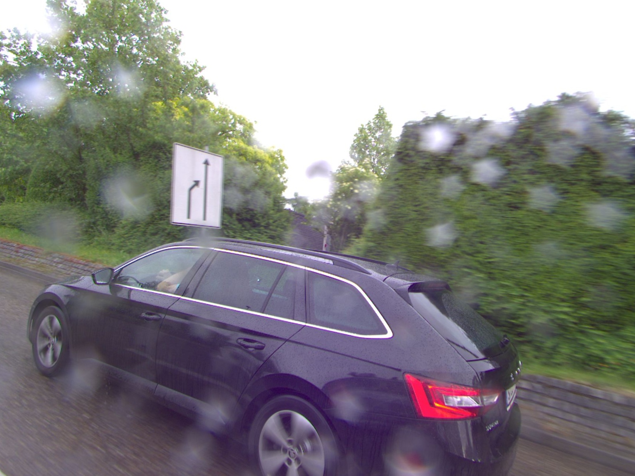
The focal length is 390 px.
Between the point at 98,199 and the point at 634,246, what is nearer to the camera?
the point at 634,246

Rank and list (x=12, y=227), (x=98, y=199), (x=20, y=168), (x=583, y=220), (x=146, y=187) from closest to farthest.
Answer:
(x=583, y=220) < (x=146, y=187) < (x=98, y=199) < (x=12, y=227) < (x=20, y=168)

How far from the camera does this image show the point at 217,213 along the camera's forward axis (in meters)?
8.87

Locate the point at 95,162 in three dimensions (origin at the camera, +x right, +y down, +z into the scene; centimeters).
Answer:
(-661, -218, 1208)

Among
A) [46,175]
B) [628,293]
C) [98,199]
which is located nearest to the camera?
[628,293]

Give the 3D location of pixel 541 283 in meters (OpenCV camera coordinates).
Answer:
(2.97, 0.58, 5.05)

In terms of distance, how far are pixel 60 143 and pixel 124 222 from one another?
15.7ft

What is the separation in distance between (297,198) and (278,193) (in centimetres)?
115

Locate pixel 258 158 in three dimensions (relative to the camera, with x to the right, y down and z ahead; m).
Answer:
(-2.68, -3.54, 18.31)

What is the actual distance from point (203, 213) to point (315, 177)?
7.47 meters

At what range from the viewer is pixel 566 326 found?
16.2 feet

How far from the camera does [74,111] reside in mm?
12208

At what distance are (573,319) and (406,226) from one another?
2.57m

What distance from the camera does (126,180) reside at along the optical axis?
12.0 metres

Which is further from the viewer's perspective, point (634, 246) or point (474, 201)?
point (474, 201)

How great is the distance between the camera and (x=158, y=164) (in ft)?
37.9

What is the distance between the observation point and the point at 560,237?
506 centimetres

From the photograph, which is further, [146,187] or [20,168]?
[20,168]

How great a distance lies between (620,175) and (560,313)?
6.75 ft

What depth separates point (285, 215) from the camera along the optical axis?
12400 millimetres

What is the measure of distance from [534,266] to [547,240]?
374 mm

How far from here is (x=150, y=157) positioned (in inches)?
467

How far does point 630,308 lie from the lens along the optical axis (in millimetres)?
4753
